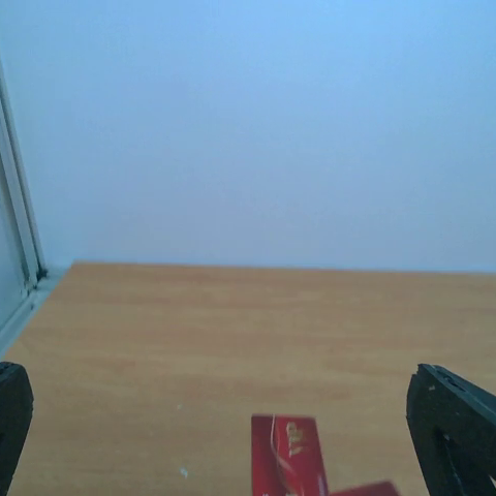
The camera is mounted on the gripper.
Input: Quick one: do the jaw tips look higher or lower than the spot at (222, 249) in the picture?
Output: Lower
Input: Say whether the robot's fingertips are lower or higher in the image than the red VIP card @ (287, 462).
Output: Higher
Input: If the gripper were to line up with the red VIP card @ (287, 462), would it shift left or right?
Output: Right
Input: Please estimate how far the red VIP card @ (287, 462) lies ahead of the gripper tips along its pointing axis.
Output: 132 mm
